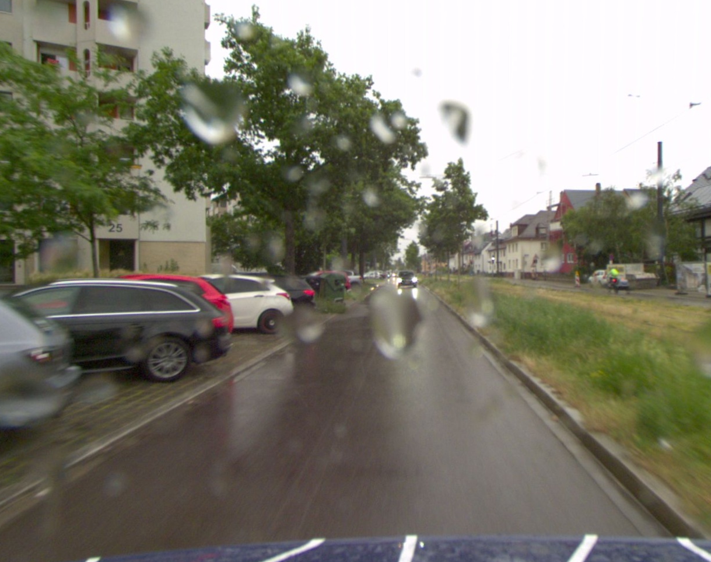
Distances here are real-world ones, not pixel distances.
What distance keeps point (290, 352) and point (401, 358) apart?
268cm

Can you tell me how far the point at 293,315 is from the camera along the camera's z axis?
14121 millimetres

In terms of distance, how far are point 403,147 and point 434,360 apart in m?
10.8

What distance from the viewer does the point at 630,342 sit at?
344 inches

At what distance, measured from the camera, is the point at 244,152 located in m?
20.2

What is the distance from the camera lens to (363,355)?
34.7 ft

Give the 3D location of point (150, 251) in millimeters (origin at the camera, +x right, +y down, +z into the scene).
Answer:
(-11855, -1788, 33033)

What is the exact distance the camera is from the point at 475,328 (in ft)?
42.3

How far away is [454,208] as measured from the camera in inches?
1108

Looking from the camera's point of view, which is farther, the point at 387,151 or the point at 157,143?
the point at 387,151

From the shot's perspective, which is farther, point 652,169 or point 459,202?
point 652,169

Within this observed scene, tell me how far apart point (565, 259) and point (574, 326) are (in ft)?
221

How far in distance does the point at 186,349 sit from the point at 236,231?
32571 mm

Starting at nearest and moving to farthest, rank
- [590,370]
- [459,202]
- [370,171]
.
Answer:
[590,370]
[370,171]
[459,202]

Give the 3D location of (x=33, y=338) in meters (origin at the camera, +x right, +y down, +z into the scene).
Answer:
(-2.80, 0.50, 5.07)

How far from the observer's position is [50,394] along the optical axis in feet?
16.5

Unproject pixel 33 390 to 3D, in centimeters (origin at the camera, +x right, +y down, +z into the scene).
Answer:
(-263, 91, 477)

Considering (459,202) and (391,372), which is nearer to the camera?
(391,372)

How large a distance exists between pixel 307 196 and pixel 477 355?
10.7 meters

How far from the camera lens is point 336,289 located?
75.9 ft

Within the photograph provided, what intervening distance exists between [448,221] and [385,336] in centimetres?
1608

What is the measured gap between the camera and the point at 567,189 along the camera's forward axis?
69660mm

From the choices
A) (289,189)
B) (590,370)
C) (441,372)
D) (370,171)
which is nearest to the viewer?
(590,370)
